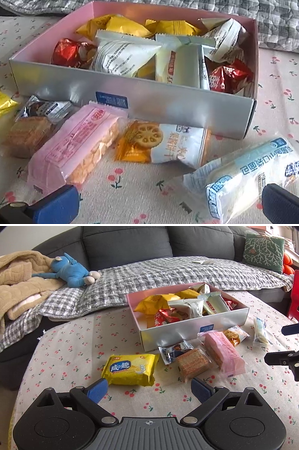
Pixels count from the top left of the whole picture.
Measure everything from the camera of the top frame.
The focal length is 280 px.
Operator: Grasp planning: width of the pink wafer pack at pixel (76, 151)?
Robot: About 4 centimetres.
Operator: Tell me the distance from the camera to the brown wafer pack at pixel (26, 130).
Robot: About 22 centimetres.
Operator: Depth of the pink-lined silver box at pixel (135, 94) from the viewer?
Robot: About 24 centimetres.
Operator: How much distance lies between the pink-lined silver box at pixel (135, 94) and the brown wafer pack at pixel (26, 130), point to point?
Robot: About 10 centimetres.
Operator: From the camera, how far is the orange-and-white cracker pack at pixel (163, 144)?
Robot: About 22 centimetres.
